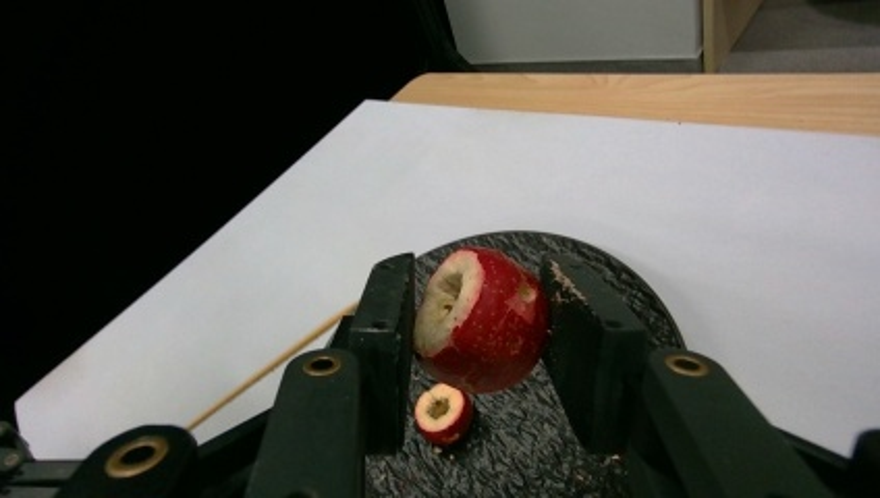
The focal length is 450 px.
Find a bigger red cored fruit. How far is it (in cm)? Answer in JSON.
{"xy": [488, 320], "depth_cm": 8.7}
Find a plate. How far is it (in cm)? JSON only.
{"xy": [652, 306], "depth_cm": 22.2}
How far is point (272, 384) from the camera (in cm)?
32.4
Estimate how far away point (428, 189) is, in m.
0.409
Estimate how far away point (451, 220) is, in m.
0.366
